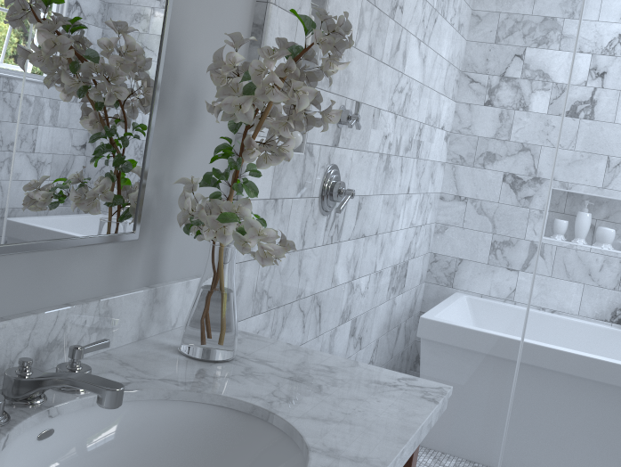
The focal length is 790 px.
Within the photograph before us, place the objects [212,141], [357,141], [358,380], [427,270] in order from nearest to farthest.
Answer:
[358,380]
[212,141]
[357,141]
[427,270]

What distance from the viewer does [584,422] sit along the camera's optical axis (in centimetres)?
454

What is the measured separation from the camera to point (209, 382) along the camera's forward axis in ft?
4.85

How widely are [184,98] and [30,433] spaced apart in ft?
2.54

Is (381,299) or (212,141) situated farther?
(381,299)

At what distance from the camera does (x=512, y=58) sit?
633 cm

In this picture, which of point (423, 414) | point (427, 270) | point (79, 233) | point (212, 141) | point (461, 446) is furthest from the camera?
point (427, 270)

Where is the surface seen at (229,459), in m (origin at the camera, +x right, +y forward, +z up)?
(-0.14, 1.36, -0.38)

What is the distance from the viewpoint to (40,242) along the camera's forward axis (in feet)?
4.26

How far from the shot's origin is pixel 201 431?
4.60ft

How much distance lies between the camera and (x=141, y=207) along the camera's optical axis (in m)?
1.56

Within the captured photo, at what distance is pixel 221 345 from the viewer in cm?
160

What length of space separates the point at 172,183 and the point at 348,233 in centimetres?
343

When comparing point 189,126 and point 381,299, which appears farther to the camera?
point 381,299

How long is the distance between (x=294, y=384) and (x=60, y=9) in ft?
2.65

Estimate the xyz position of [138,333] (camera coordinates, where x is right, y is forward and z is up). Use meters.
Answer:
(-0.36, 1.66, -0.21)

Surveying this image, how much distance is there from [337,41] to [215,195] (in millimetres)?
401

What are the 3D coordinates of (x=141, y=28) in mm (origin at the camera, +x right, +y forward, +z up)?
(-313, 1441, 377)

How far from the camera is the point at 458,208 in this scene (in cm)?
609

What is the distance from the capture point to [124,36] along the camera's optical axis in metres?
1.40

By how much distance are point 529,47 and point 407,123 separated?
1410 mm

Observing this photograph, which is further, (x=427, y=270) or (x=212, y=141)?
(x=427, y=270)

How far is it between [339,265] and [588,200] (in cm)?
207
